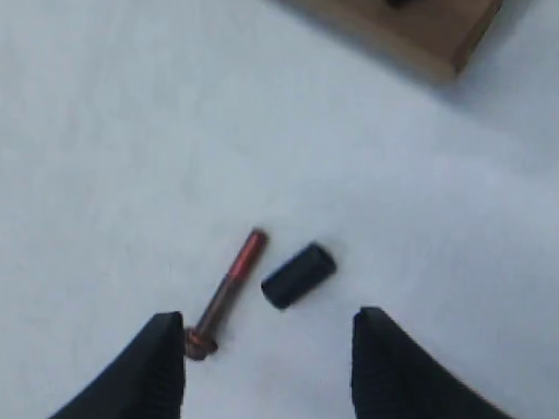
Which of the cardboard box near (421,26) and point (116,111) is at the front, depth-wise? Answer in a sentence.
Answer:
In this photo, of the cardboard box near (421,26) and point (116,111), the one closer to the camera is the cardboard box near (421,26).
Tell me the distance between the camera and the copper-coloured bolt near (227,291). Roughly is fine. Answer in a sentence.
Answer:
The copper-coloured bolt near (227,291) sits 270 millimetres from the camera.
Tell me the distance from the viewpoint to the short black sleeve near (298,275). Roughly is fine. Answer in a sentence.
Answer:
The distance from the camera to the short black sleeve near (298,275) is 256 millimetres.
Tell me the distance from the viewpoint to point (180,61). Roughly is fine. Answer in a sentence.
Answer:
The z-distance from the camera to point (180,61) is 261 millimetres.
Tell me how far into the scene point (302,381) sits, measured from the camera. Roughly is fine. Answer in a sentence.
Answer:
Point (302,381) has a depth from the camera of 283 millimetres.
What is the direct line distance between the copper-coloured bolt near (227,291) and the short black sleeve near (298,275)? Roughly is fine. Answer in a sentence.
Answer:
Measured in 3D, the distance from the copper-coloured bolt near (227,291) to the short black sleeve near (298,275) is 39 millimetres.
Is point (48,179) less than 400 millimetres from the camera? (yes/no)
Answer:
yes
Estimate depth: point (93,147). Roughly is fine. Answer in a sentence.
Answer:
In camera coordinates, point (93,147) has a depth of 279 millimetres.
